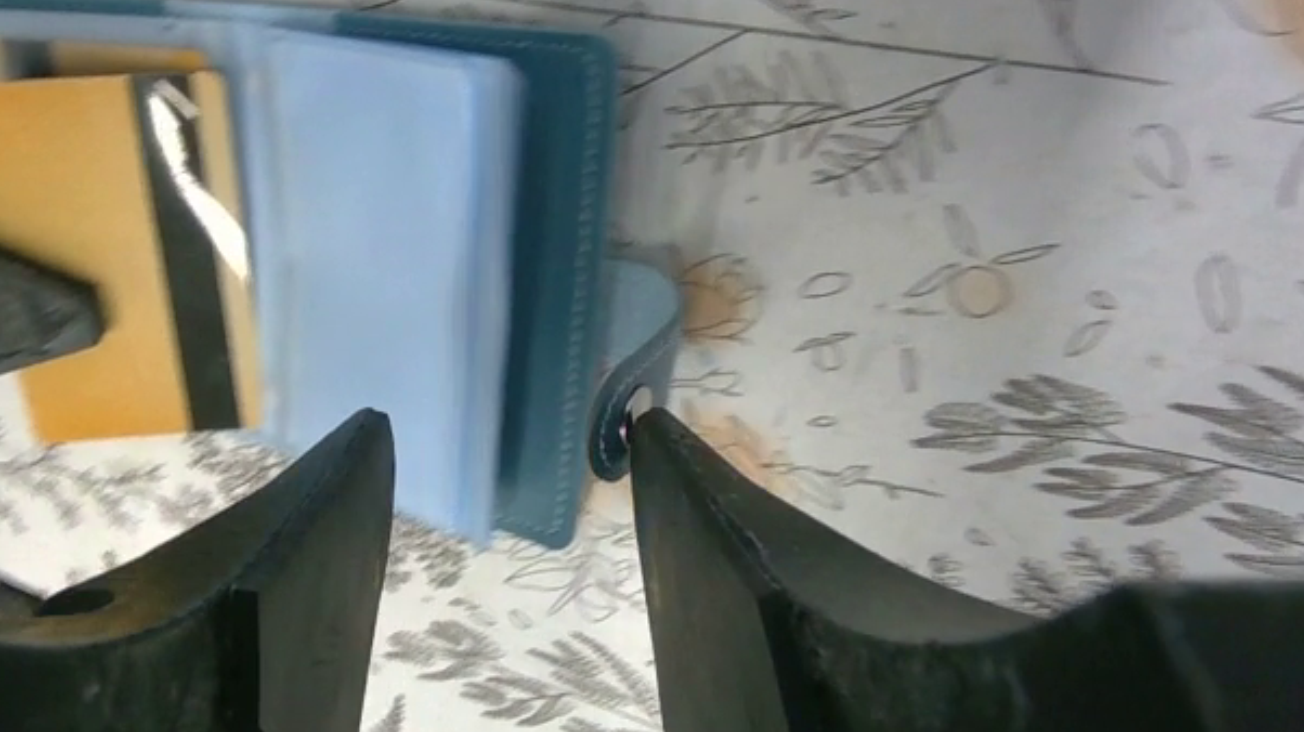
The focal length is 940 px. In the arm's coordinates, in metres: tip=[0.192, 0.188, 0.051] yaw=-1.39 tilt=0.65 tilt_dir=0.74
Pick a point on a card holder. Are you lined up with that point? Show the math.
Card holder: pixel (592, 304)
Where the gripper would land if lowered straight down: (569, 365)
Error right in the picture ≈ 0.004 m
Error up in the picture ≈ 0.011 m
Picture right, in the arm's axes = (cos(yaw), sin(yaw)) = (cos(-1.39), sin(-1.39)) = (0.180, -0.984)
Picture up, in the arm's axes = (-sin(yaw), cos(yaw)) = (0.984, 0.180)
Move = error right * picture right + error up * picture up = 0.004 * (0.180, -0.984) + 0.011 * (0.984, 0.180) = (0.012, -0.002) m
New position = tip + move = (0.192, 0.188) + (0.012, -0.002) = (0.204, 0.186) m
Distance to move = sqrt(0.012^2 + (-0.002)^2) = 0.012 m
Lined up (within 0.02 m)? 0.012 < 0.02, so yes
